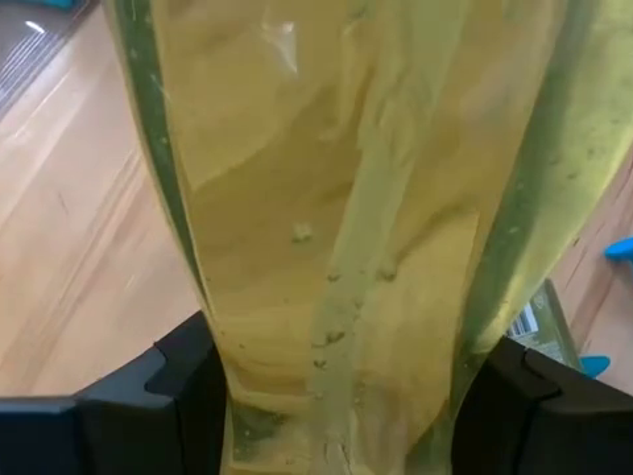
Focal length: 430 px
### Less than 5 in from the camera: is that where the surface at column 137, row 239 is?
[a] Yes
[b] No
b

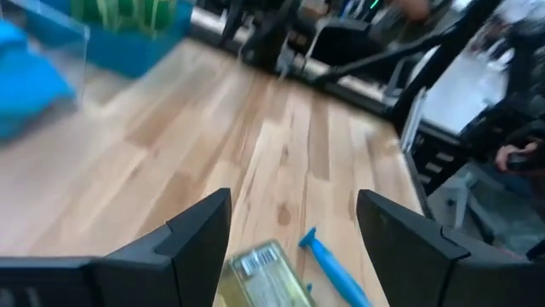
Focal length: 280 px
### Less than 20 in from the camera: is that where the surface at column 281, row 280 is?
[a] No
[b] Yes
b

